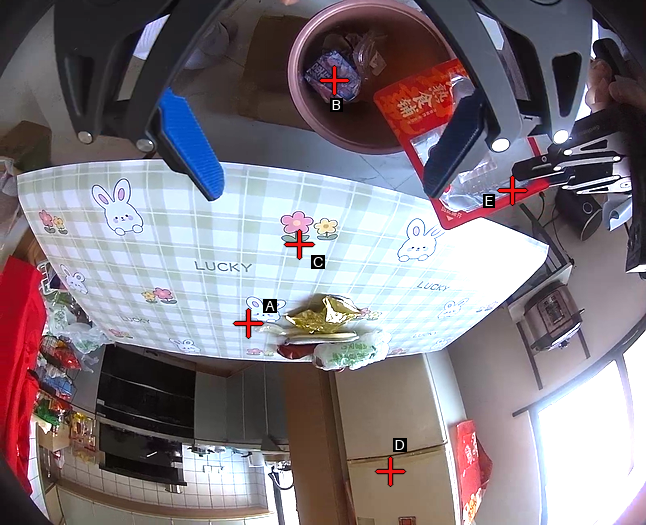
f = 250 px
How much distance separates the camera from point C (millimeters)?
Close to 353 mm.
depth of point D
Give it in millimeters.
It's about 717 mm away.
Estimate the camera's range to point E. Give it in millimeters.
The depth is 166 mm.
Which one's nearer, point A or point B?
That's point B.
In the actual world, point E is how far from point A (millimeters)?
~515 mm
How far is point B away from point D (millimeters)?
About 1252 mm, straight-line.
